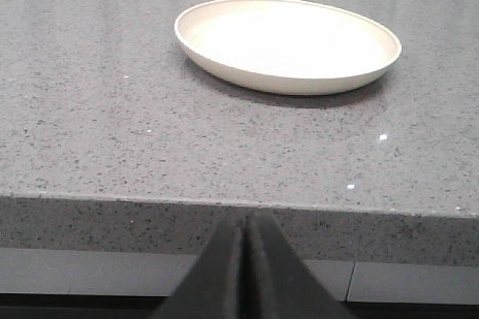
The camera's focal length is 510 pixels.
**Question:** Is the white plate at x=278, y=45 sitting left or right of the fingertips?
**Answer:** Right, that's it.

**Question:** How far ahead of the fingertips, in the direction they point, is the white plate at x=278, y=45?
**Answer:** 37.1cm in the pointing direction.

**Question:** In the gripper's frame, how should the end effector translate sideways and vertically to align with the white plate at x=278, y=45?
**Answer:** Shift 4.1cm right and 4.0cm down.

